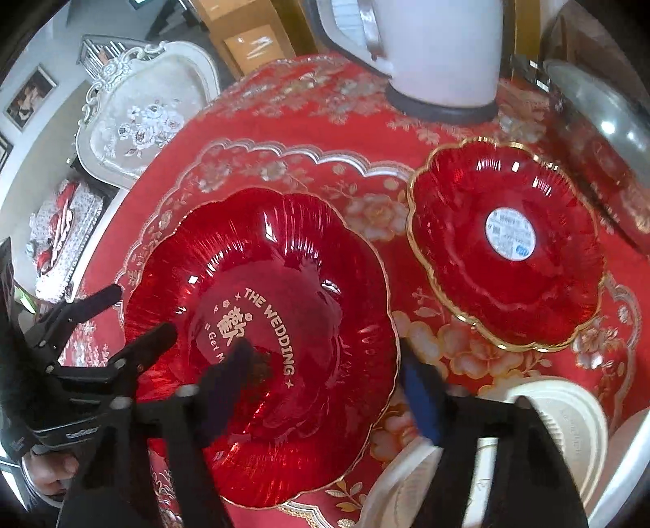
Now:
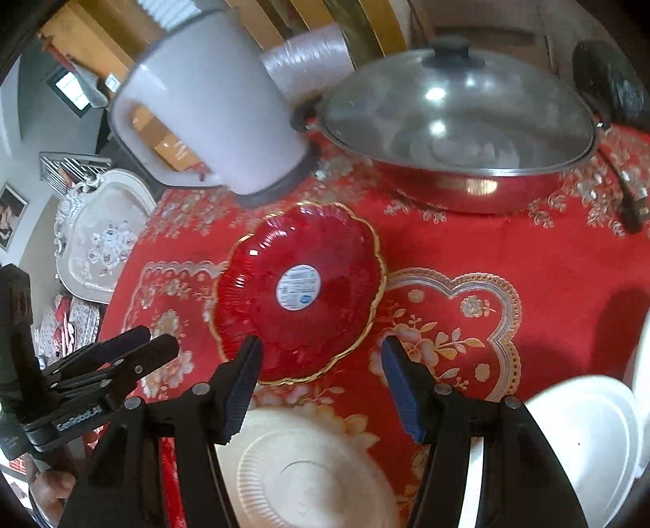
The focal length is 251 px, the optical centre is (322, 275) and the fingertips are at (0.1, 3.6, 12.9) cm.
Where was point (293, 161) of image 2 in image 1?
[483, 99]
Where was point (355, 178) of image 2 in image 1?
[543, 150]
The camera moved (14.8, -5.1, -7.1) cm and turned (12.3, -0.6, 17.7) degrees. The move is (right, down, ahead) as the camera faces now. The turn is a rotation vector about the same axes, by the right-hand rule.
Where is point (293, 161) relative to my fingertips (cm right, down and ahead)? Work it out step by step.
Same point in image 1: (483, 99)
Lens distortion: too large to triangulate
Depth by eye ≈ 27.8 cm
Right of the camera ≈ -3.4 cm
Down from the camera ≈ -13.6 cm
From the fingertips = (right, down, depth) - fingertips = (-3.4, -13.6, 27.8) - (0.1, 3.6, 12.9) = (-3.5, -17.2, 14.9) cm
If I closed now, would that point be between the fingertips? no
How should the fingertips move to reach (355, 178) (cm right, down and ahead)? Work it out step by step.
Same point in image 1: (543, 150)
Lens distortion: too large to triangulate
Depth by eye ≈ 25.6 cm
Right of the camera ≈ 3.6 cm
Down from the camera ≈ -10.6 cm
From the fingertips = (right, down, depth) - fingertips = (3.6, -10.6, 25.6) - (0.1, 3.6, 12.9) = (3.5, -14.2, 12.7) cm
If I closed now, would that point be between the fingertips? no
